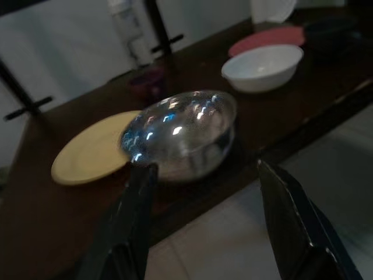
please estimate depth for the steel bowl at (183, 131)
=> It's roughly 39.1 cm from the lens.
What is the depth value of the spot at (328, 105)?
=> It's about 39.8 cm away.
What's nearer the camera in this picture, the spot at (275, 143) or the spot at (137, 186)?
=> Pretty sure it's the spot at (137, 186).
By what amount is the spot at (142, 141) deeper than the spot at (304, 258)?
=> Around 32.4 cm deeper.
